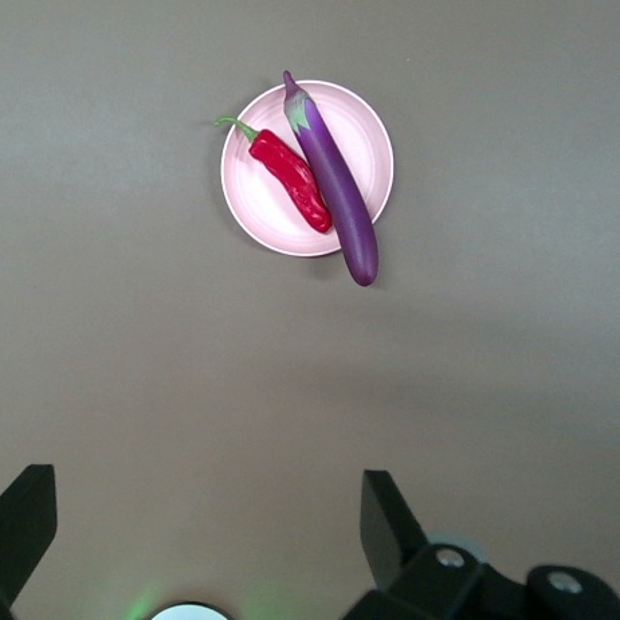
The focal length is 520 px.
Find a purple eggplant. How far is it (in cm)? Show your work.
Location: (340, 191)
Endpoints: (290, 73), (374, 278)
Span in the image = √((374 - 290)² + (278 - 73)²) = 222 px
Physical span ≈ 24.8 cm
Distance = focal length × physical span / span in the image = 520 × 24.8 / 222 = 58.1 cm
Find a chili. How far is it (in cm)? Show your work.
Location: (269, 149)
Endpoints: (240, 120), (332, 220)
Span in the image = √((332 - 240)² + (220 - 120)²) = 136 px
Physical span ≈ 15.5 cm
Distance = focal length × physical span / span in the image = 520 × 15.5 / 136 = 59.3 cm
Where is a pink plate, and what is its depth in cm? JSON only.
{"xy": [259, 203], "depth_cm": 62.6}
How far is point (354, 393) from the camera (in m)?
0.665
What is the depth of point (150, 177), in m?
0.633
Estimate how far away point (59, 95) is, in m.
0.622
